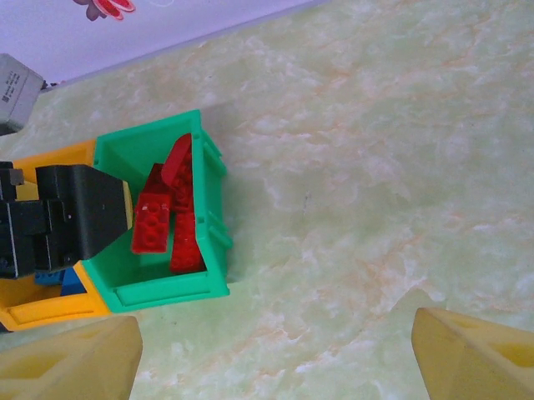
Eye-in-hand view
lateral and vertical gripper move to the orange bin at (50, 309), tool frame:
left: 221 mm / down: 162 mm
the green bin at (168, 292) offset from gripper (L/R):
left: 96 mm
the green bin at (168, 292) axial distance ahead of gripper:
170 mm
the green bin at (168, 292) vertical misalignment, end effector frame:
down: 132 mm
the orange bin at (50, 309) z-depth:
322 mm
